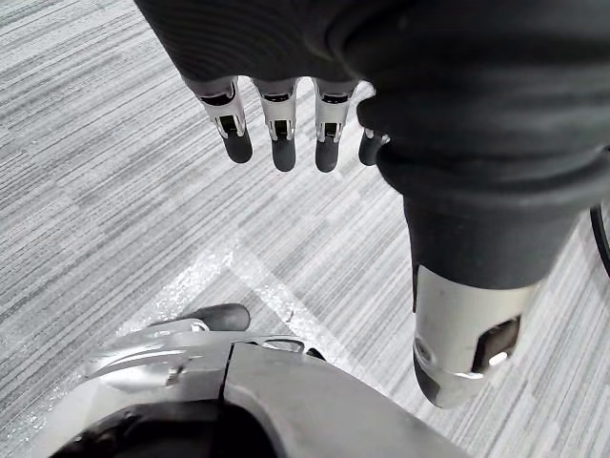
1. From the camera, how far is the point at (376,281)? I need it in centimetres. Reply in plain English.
The point at (376,281) sits about 63.6 centimeters away.
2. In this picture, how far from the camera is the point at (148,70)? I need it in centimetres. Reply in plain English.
Close to 55.0 centimeters.
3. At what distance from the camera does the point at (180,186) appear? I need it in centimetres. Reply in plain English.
Maybe 53.3 centimeters.
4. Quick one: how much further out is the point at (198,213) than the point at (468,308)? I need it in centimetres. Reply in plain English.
Something like 46.9 centimeters.
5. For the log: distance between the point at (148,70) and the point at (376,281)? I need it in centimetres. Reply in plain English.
Estimated: 62.2 centimeters.
